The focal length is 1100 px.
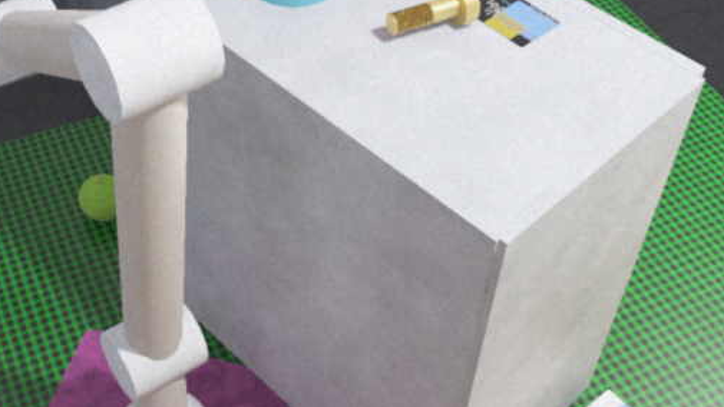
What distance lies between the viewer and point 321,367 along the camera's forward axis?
3.729 feet

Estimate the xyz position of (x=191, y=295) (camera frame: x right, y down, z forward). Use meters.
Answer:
(-0.201, 0.109, 1.293)

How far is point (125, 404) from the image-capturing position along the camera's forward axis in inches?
48.63

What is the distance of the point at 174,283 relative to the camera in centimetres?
94.6

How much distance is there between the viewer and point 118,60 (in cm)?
69.5

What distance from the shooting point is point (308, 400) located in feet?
3.95

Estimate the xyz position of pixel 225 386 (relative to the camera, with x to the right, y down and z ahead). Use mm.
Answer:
(-155, 208, 1261)

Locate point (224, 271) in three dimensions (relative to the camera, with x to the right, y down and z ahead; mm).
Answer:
(-149, 74, 1188)

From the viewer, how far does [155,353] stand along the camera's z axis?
1.03 meters

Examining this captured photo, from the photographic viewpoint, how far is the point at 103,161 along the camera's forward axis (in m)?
1.48

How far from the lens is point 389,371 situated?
1.04 meters

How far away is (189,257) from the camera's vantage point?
48.67 inches

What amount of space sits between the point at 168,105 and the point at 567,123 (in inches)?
13.07
